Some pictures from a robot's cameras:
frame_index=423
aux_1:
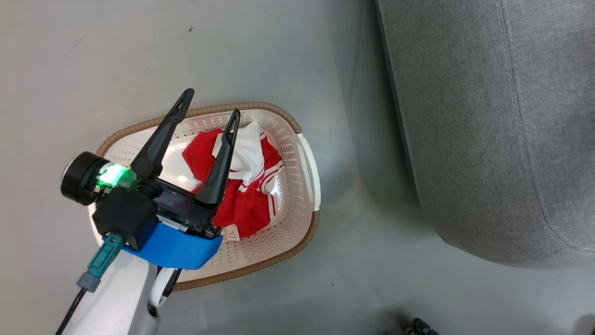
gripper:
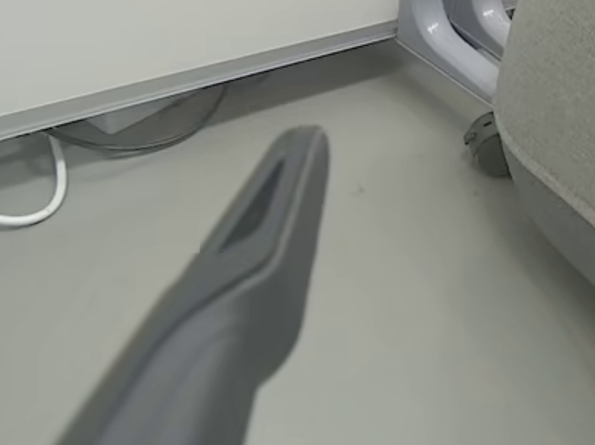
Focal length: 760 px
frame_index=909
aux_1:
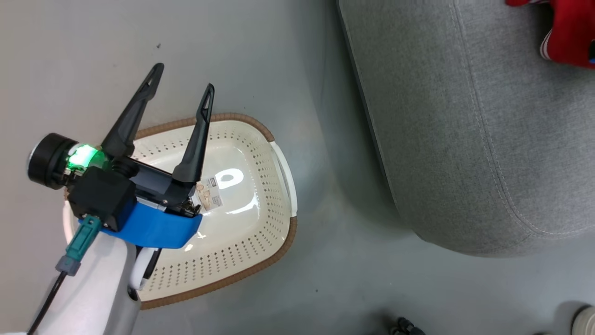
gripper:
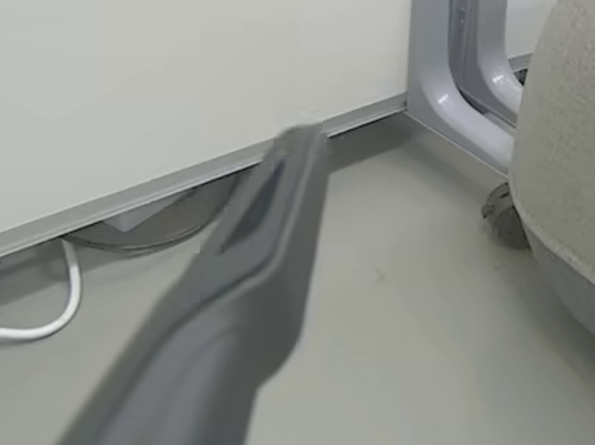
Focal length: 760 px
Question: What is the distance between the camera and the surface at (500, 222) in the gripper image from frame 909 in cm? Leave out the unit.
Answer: 65.4

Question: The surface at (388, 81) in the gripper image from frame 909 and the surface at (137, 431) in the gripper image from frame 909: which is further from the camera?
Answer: surface at (388, 81) in the gripper image from frame 909

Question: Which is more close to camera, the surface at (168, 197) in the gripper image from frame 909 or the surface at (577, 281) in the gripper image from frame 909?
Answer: surface at (577, 281) in the gripper image from frame 909

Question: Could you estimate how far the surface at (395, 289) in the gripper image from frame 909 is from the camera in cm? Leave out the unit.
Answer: 64.1

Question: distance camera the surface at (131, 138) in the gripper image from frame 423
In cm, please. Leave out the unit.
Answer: 70.3

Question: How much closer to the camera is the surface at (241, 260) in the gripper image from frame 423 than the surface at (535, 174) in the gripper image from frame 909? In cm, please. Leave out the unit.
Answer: 40.3

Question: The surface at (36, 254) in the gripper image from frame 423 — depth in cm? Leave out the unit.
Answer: 61.3

